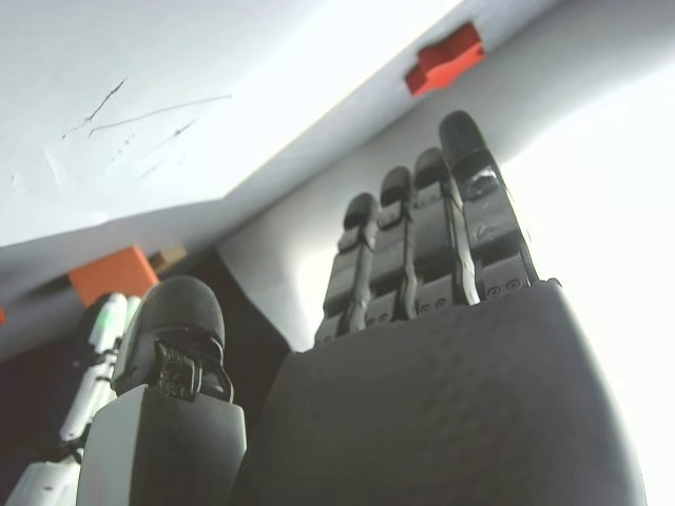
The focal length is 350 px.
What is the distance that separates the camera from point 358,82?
0.745 ft

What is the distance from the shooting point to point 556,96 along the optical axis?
30.8 cm

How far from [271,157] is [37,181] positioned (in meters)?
0.157

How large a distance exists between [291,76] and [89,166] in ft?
0.353

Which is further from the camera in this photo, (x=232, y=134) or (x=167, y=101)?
(x=232, y=134)

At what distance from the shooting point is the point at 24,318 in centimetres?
40.6

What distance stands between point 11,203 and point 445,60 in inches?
10.43

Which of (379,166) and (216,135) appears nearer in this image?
(216,135)

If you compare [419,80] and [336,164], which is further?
[336,164]

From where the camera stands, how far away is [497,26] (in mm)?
267

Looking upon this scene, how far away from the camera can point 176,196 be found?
0.263 m

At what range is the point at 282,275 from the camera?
531 millimetres

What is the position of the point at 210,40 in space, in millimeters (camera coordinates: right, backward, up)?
(-55, -126, 84)

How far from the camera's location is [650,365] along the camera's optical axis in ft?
1.221

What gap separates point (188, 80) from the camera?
14.1 centimetres

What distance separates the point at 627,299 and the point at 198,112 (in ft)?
1.364

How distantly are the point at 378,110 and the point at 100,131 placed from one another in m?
0.228

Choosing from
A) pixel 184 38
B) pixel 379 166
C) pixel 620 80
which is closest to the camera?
pixel 184 38

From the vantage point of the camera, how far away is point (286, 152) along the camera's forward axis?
0.964 ft

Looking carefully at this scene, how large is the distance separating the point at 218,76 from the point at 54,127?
0.065 m

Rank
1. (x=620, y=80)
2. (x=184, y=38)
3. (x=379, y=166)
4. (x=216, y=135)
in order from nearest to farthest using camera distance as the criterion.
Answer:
(x=184, y=38)
(x=216, y=135)
(x=620, y=80)
(x=379, y=166)

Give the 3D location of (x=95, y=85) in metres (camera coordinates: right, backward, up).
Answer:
(-0.092, -0.118, 0.064)

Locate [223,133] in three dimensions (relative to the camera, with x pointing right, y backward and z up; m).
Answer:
(-0.080, -0.201, 0.079)
